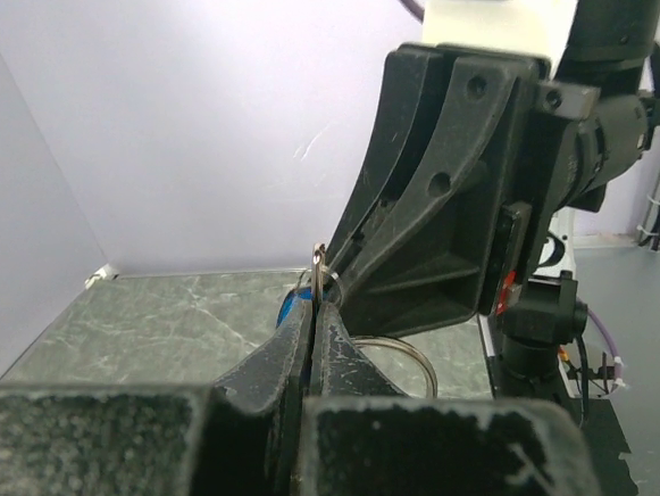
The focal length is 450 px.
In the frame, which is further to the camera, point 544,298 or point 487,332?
point 487,332

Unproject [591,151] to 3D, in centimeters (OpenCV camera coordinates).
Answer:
(11.5, -4.2, 19.4)

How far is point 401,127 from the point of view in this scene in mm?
166

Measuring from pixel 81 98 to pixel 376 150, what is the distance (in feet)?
2.398

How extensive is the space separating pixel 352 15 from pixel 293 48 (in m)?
0.095

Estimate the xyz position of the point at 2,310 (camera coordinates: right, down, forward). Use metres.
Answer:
(-0.517, 0.098, 0.701)

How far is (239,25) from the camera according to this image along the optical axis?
0.640m

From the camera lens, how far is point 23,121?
2.434 ft

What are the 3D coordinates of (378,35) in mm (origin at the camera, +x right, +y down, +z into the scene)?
(68, -295, 624)

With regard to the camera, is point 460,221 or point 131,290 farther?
point 131,290

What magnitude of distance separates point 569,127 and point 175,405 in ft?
0.512

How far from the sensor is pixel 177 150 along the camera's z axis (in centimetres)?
76.2

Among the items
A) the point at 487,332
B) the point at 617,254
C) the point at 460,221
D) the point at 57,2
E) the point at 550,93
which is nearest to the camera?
the point at 550,93

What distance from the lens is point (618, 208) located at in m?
0.723

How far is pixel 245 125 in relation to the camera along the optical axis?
722mm

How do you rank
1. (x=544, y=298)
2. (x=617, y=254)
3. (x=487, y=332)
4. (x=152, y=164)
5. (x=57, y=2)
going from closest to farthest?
1. (x=544, y=298)
2. (x=487, y=332)
3. (x=57, y=2)
4. (x=617, y=254)
5. (x=152, y=164)

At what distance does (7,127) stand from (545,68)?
2.711 feet

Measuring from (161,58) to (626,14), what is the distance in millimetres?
650

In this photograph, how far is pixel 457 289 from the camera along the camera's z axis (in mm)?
187

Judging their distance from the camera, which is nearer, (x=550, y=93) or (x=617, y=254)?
(x=550, y=93)

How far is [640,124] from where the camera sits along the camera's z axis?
0.217 meters

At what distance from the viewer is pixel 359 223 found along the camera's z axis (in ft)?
0.548

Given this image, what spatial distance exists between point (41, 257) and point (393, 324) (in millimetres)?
796
